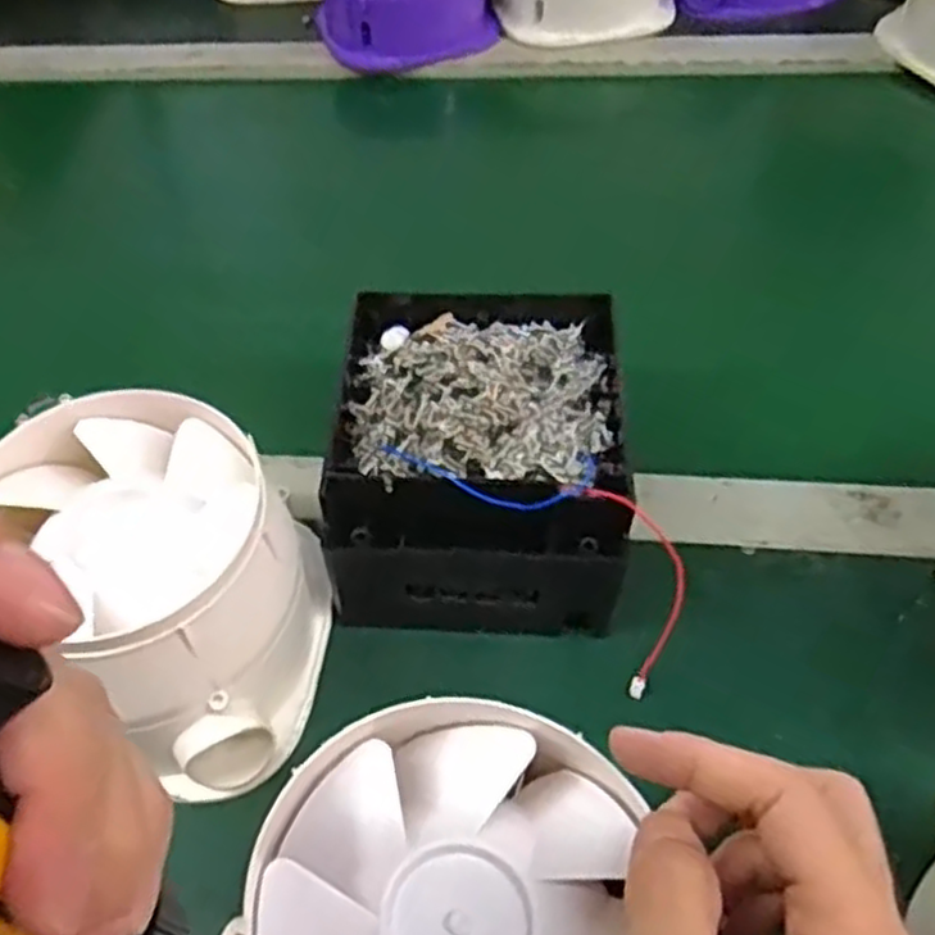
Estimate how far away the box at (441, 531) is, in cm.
41.0
